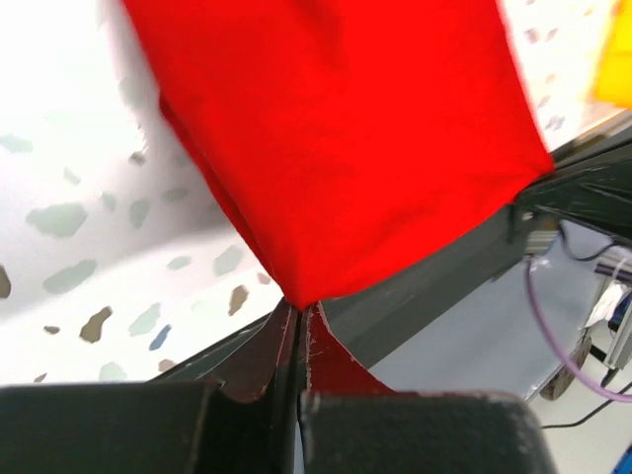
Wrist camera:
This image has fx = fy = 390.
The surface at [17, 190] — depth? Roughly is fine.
Somewhere near 141 mm.
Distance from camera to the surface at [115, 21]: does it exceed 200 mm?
no
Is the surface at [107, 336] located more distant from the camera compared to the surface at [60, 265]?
yes
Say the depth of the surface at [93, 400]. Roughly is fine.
Somewhere near 32 mm.
